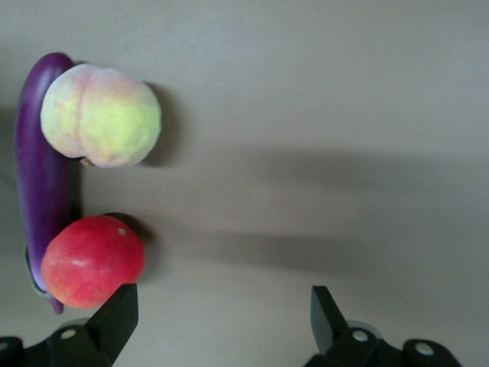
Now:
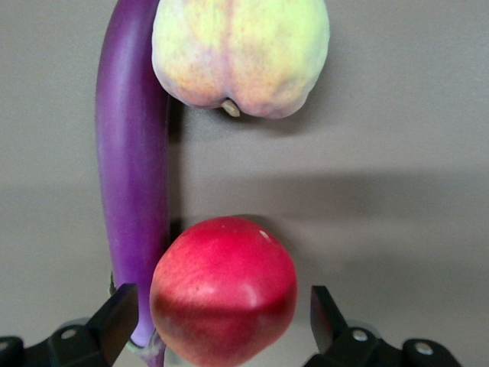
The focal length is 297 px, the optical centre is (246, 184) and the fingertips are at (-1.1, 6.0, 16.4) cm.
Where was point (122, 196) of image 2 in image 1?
[30, 198]
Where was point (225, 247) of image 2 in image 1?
[88, 238]
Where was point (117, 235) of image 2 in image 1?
[28, 221]
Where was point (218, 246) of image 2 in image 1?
[84, 236]
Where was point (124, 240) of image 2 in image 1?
[33, 225]
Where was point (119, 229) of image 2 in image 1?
[29, 218]
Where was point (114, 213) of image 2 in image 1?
[26, 208]
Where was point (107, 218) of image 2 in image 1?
[22, 209]
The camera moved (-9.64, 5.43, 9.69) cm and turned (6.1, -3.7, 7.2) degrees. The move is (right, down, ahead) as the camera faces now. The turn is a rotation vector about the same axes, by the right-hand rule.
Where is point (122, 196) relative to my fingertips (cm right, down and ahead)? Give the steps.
In image 1: (30, 198)
Lens distortion: small
With the camera's turn undone = (30, 198) rotated by (-6.1, 3.7, -7.2) degrees = (60, 254)
Disparity in x = 60 - 122 = -62 px
Pixels from centre = 60 - 246 = -186 px
Depth = (focal length · move right - pixels from centre · move ahead) / disparity = (297 · (-9.64) - (-186) · 9.69) / (-62) = (-2863.08 - (-1802.34)) / (-62) = -1060.74 / (-62) = 17.1 cm
Right of the camera = (x - centre x) · depth / focal length = (122 - 246) · 17.1 / 297 = -7.1 cm
Down from the camera = (y - centre y) · depth / focal length = (196 - 184) · 17.1 / 297 = 0.7 cm
From the fingertips = (right, down, depth) - fingertips = (-7.1, 0.7, 17.1) - (-1.1, 6.0, 16.4) = (-6.0, -5.3, 0.7) cm
Between the fingers? no
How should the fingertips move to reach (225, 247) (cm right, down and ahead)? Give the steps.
In image 1: (88, 238)
Lens distortion: small
With the camera's turn undone = (88, 238) rotated by (-6.1, 3.7, -7.2) degrees = (118, 288)
Disparity in x = 118 - 225 = -107 px
Pixels from centre = 118 - 246 = -128 px
Depth = (focal length · move right - pixels from centre · move ahead) / disparity = (297 · (-9.64) - (-128) · 9.69) / (-107) = (-2863.08 - (-1240.32)) / (-107) = -1622.76 / (-107) = 15.2 cm
Right of the camera = (x - centre x) · depth / focal length = (225 - 246) · 15.2 / 297 = -1.1 cm
Down from the camera = (y - centre y) · depth / focal length = (247 - 184) · 15.2 / 297 = 3.2 cm
From the fingertips = (right, down, depth) - fingertips = (-1.1, 3.2, 15.2) - (-1.1, 6.0, 16.4) = (0.0, -2.8, -1.2) cm
Between the fingers? no
